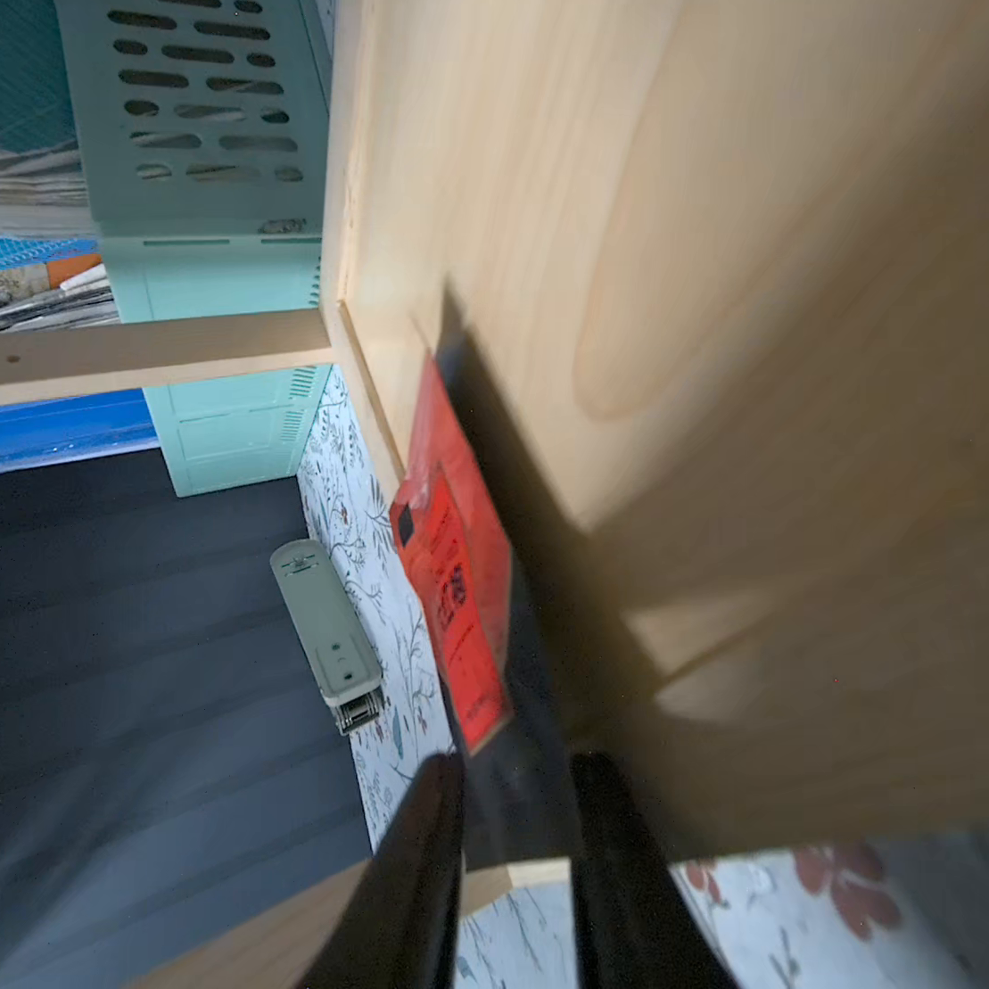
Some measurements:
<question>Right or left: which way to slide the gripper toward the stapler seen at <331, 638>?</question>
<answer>Left.</answer>
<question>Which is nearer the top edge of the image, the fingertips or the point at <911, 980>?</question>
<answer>The fingertips.</answer>
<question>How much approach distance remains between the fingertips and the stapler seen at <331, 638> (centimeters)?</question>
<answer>20.9 centimeters.</answer>
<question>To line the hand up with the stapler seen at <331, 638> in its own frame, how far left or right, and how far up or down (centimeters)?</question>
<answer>Left 11.6 centimeters, down 17.0 centimeters.</answer>
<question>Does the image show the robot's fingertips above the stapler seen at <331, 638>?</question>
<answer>No.</answer>
